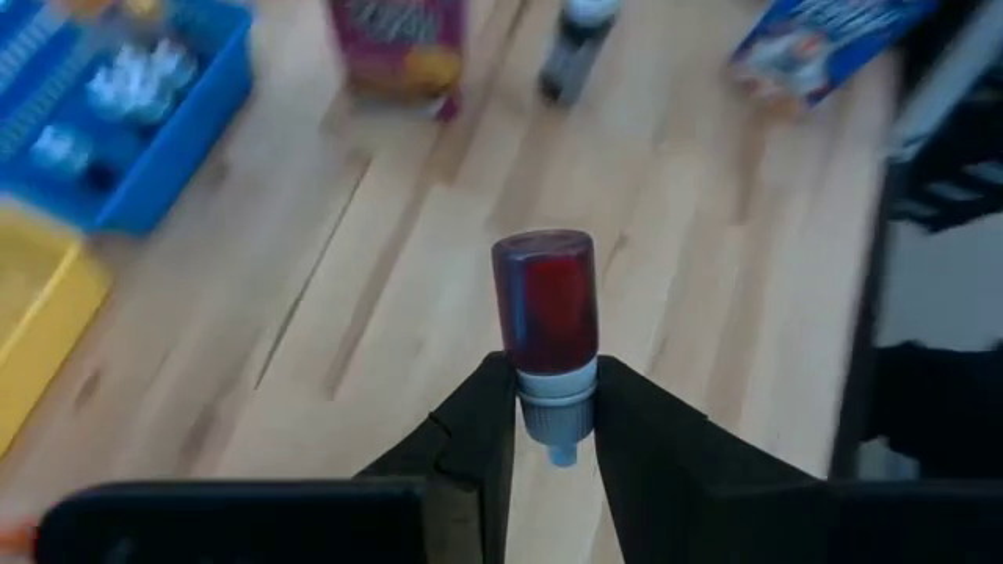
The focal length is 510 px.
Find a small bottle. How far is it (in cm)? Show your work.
Position in the image: (566, 61)
Edge pixels: (554, 41), (596, 54)
Size in pixels = √((596 − 554)² + (54 − 41)²) = 44 px
Actual size ≈ 2.8 cm
Depth = focal length × actual size ÷ size in pixels = 510 × 2.8 ÷ 44 = 32.5 cm
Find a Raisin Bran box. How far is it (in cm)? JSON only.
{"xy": [398, 33], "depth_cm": 27.8}
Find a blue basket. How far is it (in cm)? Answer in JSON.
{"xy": [162, 159], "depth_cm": 28.0}
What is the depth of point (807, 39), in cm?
34.1
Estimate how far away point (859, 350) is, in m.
0.36
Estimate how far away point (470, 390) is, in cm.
8.6
